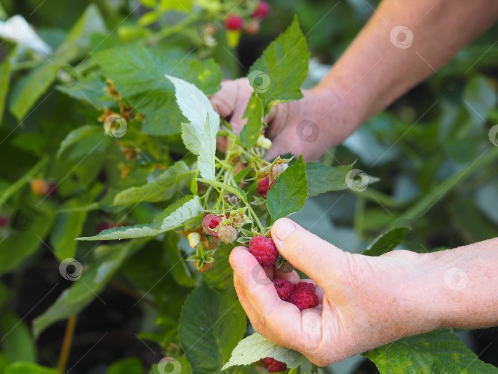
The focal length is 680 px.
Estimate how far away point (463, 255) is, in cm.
38.8
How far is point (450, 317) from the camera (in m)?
0.37
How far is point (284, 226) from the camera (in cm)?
36.2
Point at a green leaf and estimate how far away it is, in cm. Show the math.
Pixel: (154, 82)
Edges: (93, 55), (213, 118)
Size in the image = sqrt((213 - 93)^2 + (118 - 55)^2) = 136 px
True size: about 9.2 cm
Distance from the camera = focal length * true size / size in the image = 680 * 9.2 / 136 = 46.0 cm
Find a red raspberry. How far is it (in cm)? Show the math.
Pixel: (264, 250)
Edges: (253, 237), (273, 263)
Size in the image = sqrt((273 - 253)^2 + (263 - 237)^2) = 33 px
True size: about 1.8 cm
Distance from the camera = focal length * true size / size in the image = 680 * 1.8 / 33 = 37.1 cm
